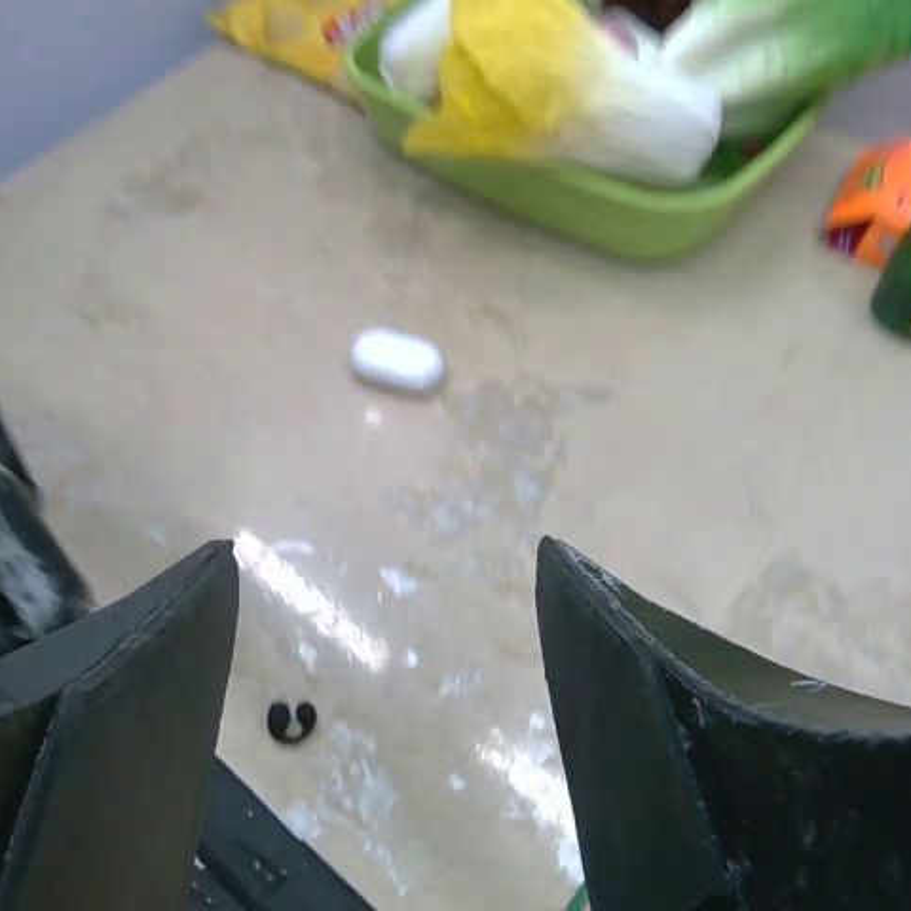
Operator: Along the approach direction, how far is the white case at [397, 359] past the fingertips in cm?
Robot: about 30.1 cm
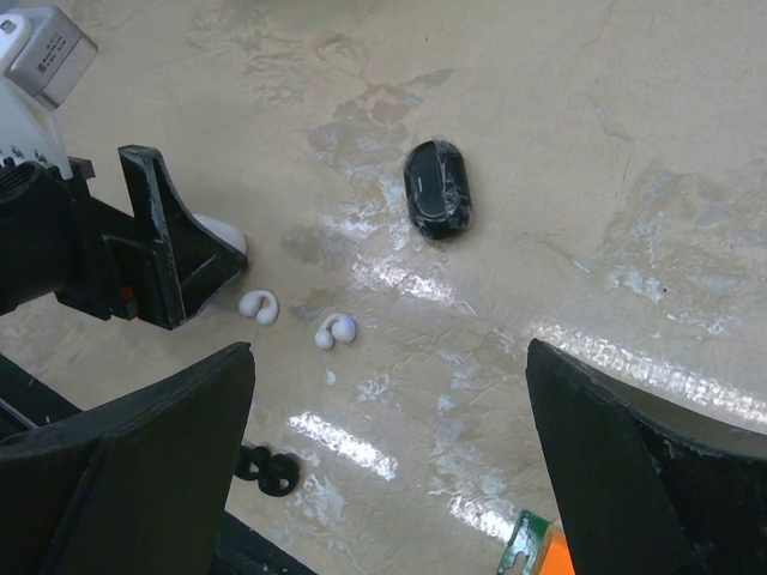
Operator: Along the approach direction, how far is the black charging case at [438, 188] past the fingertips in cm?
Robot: about 15.0 cm
